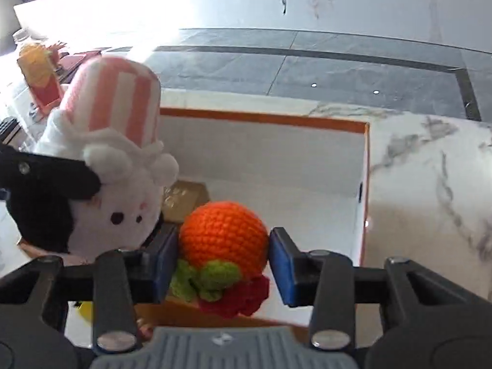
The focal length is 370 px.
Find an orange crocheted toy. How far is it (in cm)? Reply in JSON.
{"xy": [224, 241], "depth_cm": 12.1}
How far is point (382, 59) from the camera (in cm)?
138.4
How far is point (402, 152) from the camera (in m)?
0.459
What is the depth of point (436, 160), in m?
0.436
